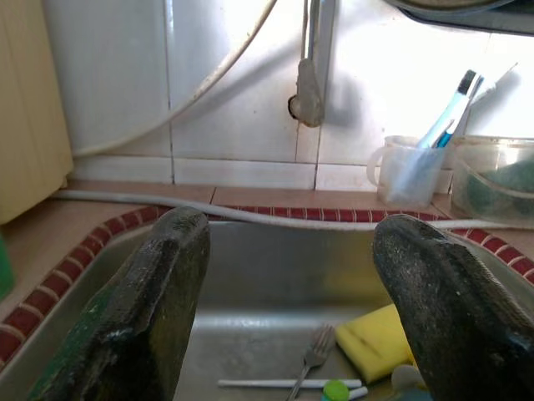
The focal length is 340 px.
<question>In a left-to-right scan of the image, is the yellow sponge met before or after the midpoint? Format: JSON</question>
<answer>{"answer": "after"}</answer>
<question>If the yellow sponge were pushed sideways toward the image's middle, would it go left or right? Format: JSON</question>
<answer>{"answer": "left"}</answer>
